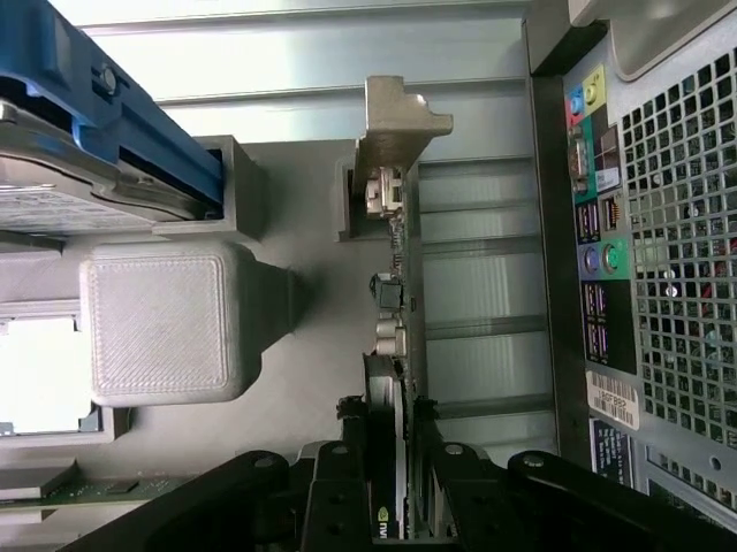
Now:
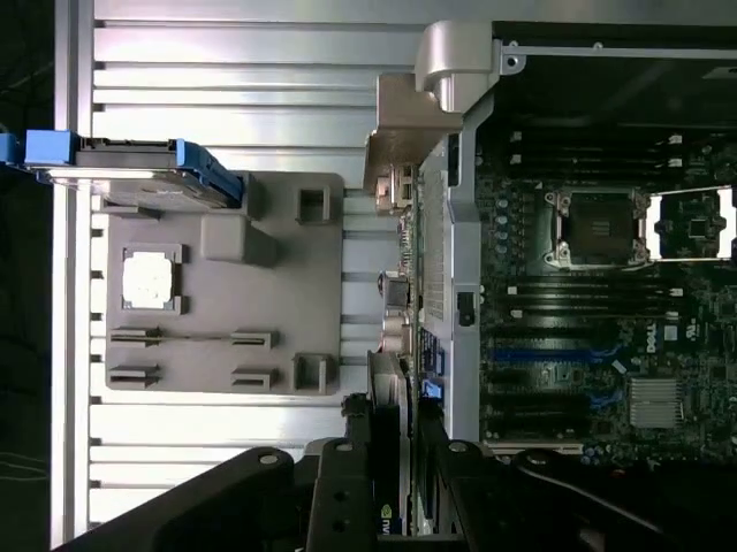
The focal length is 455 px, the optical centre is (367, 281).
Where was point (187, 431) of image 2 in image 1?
out of view
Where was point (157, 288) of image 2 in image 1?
[64, 388]
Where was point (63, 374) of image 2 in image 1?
out of view
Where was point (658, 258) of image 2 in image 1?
out of view
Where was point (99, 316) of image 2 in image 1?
out of view
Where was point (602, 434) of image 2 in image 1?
out of view
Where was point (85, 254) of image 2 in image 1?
out of view
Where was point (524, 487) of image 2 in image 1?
on the gripper
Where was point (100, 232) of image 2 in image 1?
out of view
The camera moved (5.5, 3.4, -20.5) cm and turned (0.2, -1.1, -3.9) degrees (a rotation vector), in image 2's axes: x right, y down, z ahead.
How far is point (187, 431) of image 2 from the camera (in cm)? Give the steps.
In image 1: out of view, so can't triangulate
Depth by eye: about 43.1 cm
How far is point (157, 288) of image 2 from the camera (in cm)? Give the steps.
In image 1: (64, 388)
Lens distortion: small
With the camera's turn undone = (64, 388) rotated by (-0.2, 1.1, 3.9) degrees = (70, 368)
Parallax in x = 70 - 157 = -87 px
Pixels from centre = 70 - 367 = -297 px
Depth = (focal length * move right - pixels from centre * move ahead) / parallax = (455 * 5.5 - (-297) * (-20.5)) / (-87) = (2502.5 - 6088.5) / (-87) = -3586 / (-87) = 41.2 cm
